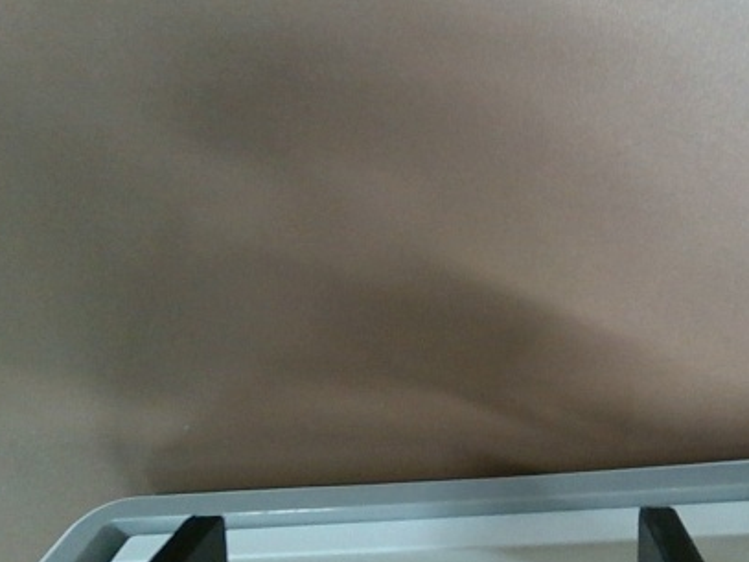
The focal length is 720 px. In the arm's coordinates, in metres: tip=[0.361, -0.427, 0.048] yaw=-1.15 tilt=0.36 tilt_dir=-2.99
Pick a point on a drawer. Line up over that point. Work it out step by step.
Drawer: at (532, 496)
Spot straight below the gripper: (465, 388)
Error right in the picture ≈ 0.020 m
Error up in the picture ≈ -0.028 m
Picture right, in the arm's axes = (cos(yaw), sin(yaw)) = (cos(-1.15), sin(-1.15)) = (0.408, -0.913)
Picture up, in the arm's axes = (-sin(yaw), cos(yaw)) = (0.913, 0.408)
Move = error right × picture right + error up × picture up = 0.020 × (0.408, -0.913) + (-0.028) × (0.913, 0.408) = (-0.017, -0.030) m
New position = tip + move = (0.361, -0.427) + (-0.017, -0.030) = (0.344, -0.457) m
Distance to move = √((-0.017)² + (-0.030)²) = 0.034 m
Already lined up (within 0.02 m)? 0.034 ≥ 0.02, so no
